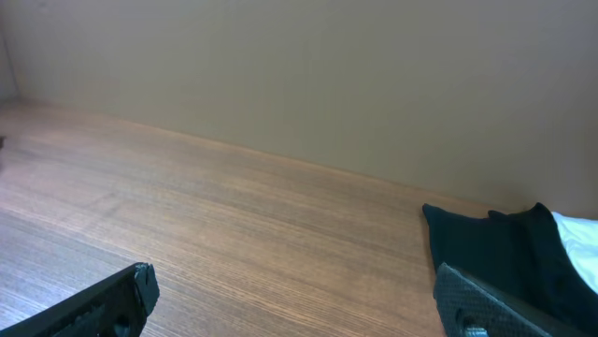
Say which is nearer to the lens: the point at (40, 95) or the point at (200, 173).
point at (200, 173)
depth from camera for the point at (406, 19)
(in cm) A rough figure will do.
48
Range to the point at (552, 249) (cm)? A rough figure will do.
41
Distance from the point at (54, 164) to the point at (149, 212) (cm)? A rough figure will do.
24
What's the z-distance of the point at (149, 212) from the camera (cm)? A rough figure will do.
43
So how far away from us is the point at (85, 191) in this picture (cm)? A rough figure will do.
46
